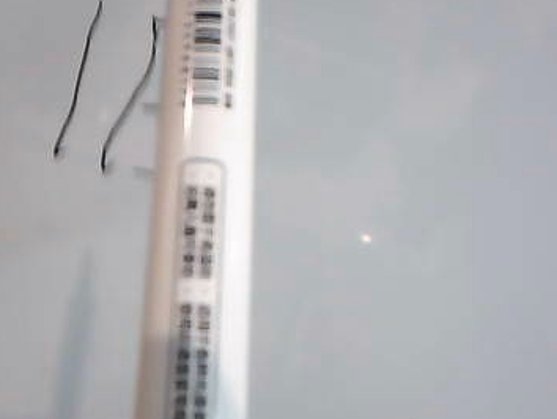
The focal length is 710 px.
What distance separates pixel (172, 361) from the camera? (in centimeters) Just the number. 9.4
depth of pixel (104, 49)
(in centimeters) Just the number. 40.5
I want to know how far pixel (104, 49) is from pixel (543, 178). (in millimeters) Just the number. 253
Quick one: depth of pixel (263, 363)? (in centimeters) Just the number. 49.2
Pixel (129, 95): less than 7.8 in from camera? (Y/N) N.
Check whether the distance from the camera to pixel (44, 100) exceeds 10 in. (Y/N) Y.
